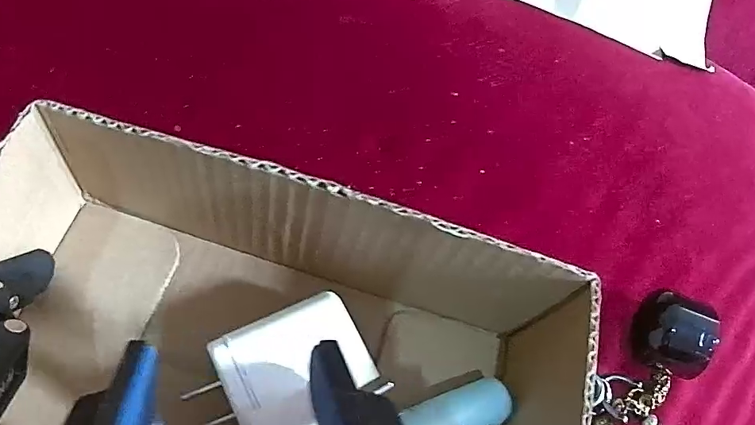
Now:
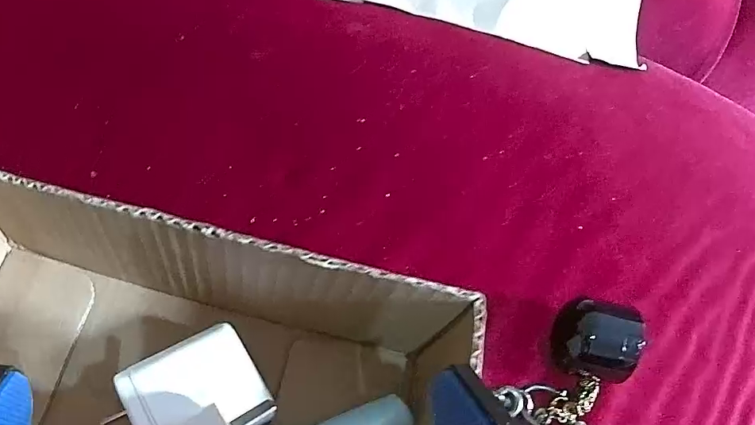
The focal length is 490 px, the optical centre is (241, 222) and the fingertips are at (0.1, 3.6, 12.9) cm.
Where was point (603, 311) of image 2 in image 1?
[684, 305]
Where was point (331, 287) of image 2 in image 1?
[453, 258]
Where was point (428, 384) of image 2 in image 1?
[537, 366]
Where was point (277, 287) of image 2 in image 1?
[393, 255]
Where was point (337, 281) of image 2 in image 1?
[462, 252]
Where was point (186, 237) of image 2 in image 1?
[307, 195]
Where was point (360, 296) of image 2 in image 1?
[480, 269]
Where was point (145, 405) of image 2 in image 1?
[244, 377]
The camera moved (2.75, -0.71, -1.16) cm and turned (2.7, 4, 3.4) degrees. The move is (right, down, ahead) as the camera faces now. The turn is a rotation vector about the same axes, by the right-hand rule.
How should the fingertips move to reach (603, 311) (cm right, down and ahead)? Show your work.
Match in image 1: (684, 305)
Lens distortion: too large to triangulate
Estimated depth ≈ 17.1 cm
Right of the camera ≈ 16.1 cm
Down from the camera ≈ 3.9 cm
Offset = (right, down, depth) − fingertips = (16.1, 3.9, 17.1) − (0.1, 3.6, 12.9) = (16.0, 0.3, 4.2) cm
Would the fingertips close on that exact spot? no
